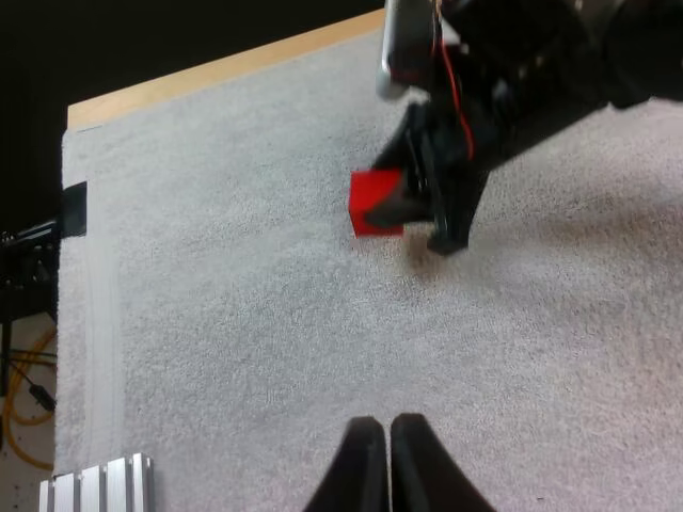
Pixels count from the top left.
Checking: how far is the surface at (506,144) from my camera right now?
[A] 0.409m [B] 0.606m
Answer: [A]
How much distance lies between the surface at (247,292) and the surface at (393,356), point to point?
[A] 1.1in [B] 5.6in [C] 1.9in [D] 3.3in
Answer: [B]
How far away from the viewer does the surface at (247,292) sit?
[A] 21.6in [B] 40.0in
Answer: [A]
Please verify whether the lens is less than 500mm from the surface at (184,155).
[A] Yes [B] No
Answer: [B]
